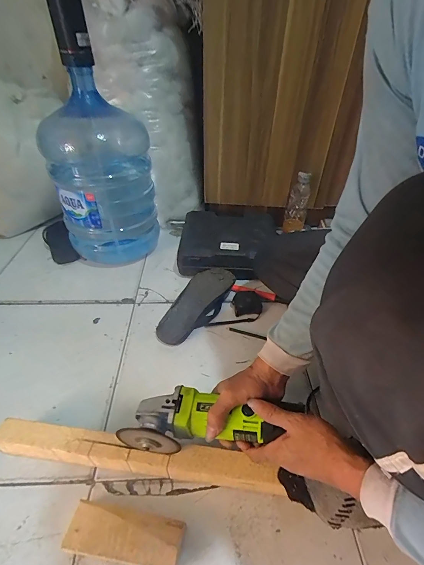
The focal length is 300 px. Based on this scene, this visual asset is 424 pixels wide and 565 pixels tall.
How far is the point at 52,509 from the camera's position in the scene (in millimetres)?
445

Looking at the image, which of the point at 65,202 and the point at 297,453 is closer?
the point at 297,453

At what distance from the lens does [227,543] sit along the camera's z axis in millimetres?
416

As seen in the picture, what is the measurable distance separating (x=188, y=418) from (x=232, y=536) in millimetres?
188

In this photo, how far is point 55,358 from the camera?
2.113 ft

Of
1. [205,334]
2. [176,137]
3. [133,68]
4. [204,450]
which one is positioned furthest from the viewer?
[176,137]

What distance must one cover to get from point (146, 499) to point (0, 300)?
582 millimetres

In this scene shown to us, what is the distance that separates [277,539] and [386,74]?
1.875 ft

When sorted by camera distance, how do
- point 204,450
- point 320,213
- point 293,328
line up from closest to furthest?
point 293,328, point 204,450, point 320,213

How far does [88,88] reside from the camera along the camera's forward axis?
2.222 ft

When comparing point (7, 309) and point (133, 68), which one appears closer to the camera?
point (7, 309)

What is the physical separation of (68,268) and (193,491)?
647 millimetres

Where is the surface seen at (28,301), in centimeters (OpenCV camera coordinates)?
(-45.2, 4.8, 74.2)

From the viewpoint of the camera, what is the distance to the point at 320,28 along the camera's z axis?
679 mm

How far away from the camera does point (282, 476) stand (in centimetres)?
42.1

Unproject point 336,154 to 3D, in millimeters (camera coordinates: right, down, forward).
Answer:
(369, -375, 866)

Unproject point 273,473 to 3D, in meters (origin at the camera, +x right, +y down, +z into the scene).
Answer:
(0.092, 0.284, 0.432)

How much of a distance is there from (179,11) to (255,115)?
12.86 inches

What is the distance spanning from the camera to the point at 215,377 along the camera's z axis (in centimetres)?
61.0

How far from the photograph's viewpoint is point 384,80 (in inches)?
9.66

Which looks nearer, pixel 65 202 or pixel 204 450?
pixel 204 450

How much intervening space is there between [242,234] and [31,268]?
0.596 meters

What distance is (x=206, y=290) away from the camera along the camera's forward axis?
723mm
